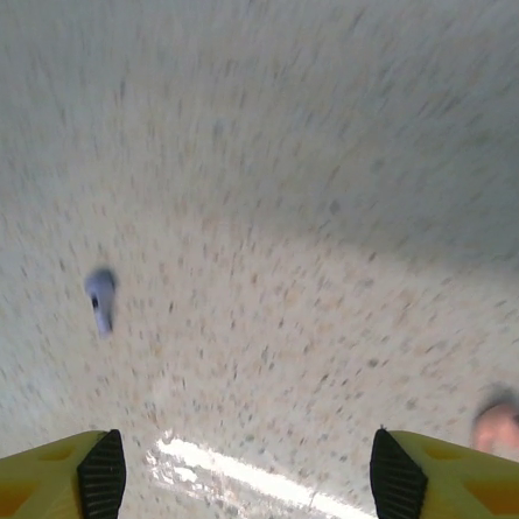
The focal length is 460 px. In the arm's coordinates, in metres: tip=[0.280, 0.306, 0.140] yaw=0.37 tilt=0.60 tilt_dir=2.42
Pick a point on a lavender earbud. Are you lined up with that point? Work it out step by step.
Lavender earbud: at (102, 280)
Going straight down, the gripper lands at: (328, 375)
Error right in the image ~ -0.122 m
Error up in the image ~ 0.048 m
Image right, in the arm's axes = (cos(yaw), sin(yaw)) = (cos(0.37), sin(0.37)) = (0.932, 0.362)
Image up, in the arm's axes = (-sin(yaw), cos(yaw)) = (-0.362, 0.932)
Move = error right * image right + error up * image up = -0.122 * (0.932, 0.362) + 0.048 * (-0.362, 0.932) = (-0.131, 0.001) m
New position = tip + move = (0.280, 0.306) + (-0.131, 0.001) = (0.149, 0.307) m
Length of the move = sqrt((-0.131)**2 + 0.001**2) = 0.131 m
Lined up (within 0.02 m)? 0.131 >= 0.02, so no
